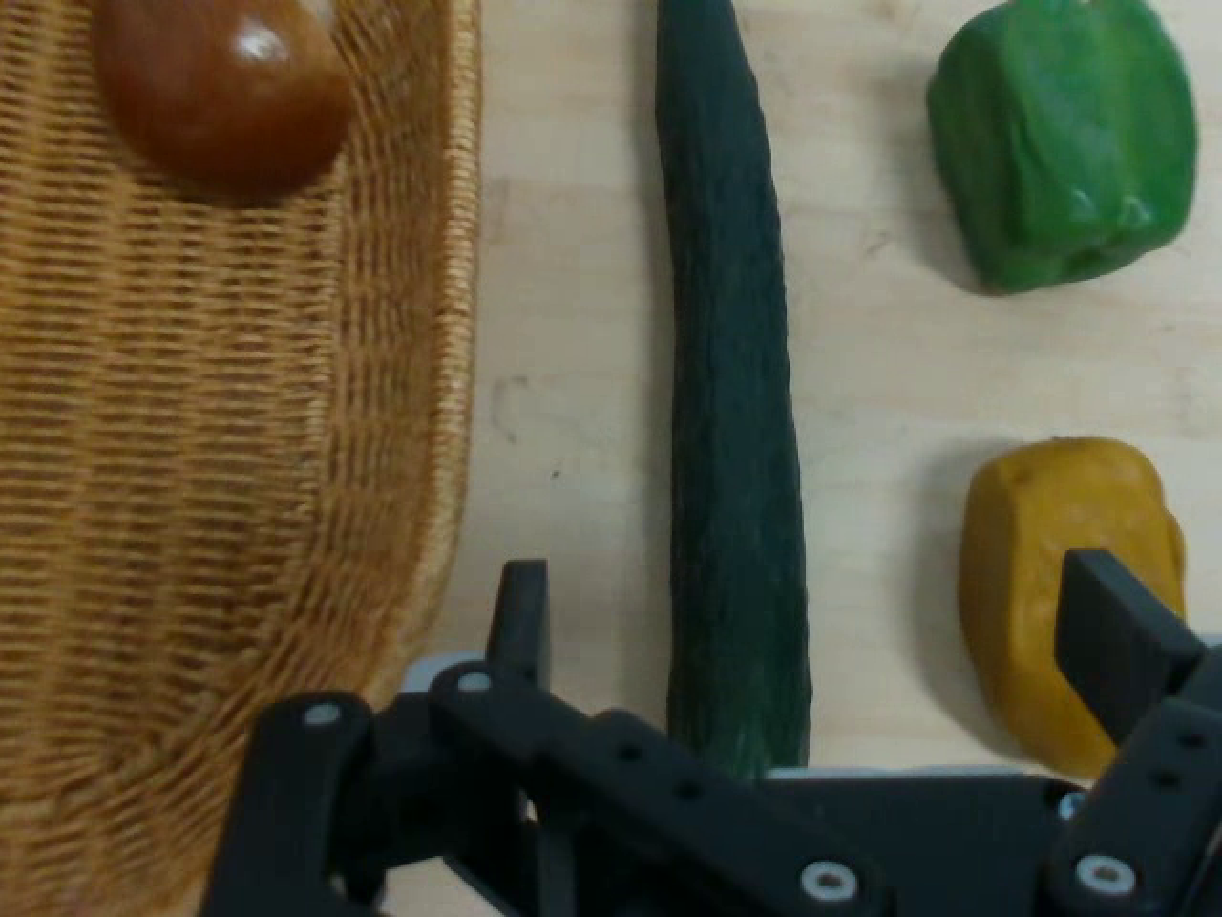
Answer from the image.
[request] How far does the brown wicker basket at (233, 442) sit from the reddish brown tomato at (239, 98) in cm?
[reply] 9.7 centimetres.
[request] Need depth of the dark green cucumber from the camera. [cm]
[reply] 30.2 centimetres.
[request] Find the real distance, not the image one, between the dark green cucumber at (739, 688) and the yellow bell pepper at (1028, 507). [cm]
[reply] 9.2 centimetres.
